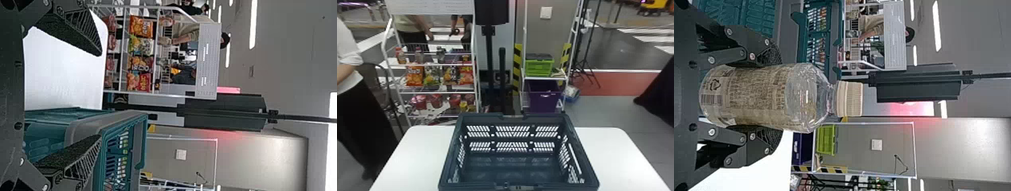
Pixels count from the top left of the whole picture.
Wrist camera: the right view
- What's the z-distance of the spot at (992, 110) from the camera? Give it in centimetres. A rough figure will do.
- 230cm
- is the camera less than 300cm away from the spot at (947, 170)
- Yes
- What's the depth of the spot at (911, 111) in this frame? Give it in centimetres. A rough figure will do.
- 221cm
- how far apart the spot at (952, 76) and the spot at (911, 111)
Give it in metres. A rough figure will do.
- 0.88m
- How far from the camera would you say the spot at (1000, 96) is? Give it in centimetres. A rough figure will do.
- 216cm
